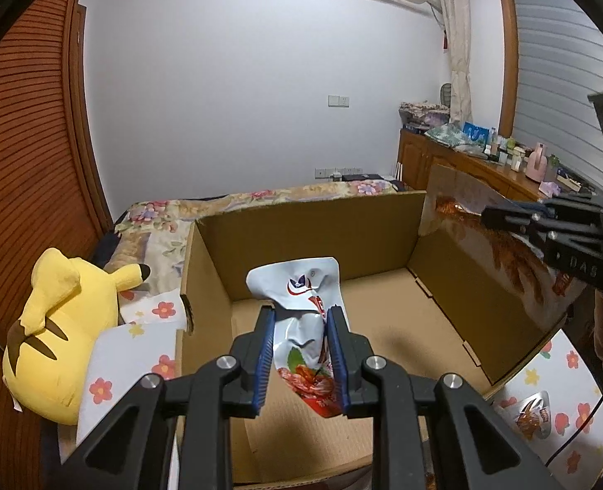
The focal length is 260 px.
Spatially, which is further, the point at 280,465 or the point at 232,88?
the point at 232,88

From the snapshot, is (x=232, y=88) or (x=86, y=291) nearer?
(x=86, y=291)

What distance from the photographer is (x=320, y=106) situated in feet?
5.250

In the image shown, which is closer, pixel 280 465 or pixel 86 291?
pixel 280 465

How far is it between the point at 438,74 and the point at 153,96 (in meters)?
2.164

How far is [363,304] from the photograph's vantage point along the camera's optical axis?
0.288 metres

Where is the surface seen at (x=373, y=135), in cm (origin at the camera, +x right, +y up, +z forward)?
(56.1, 85.2, 180.5)

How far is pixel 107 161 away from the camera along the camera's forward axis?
138.9 cm

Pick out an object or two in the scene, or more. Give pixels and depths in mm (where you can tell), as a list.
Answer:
- yellow plush toy [57, 325]
- open cardboard box [305, 226]: 260 mm

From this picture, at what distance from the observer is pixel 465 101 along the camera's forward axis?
52.21 inches

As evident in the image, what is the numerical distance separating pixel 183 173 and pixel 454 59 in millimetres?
2139

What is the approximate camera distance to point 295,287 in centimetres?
12.5

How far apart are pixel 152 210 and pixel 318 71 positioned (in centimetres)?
136.7

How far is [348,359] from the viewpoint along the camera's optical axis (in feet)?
0.254

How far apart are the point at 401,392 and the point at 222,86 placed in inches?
69.64

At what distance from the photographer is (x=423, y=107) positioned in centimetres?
149.8

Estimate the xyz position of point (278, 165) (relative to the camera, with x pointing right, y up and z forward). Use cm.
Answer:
(-16.4, 57.7, 179.1)

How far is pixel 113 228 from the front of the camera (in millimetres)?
854
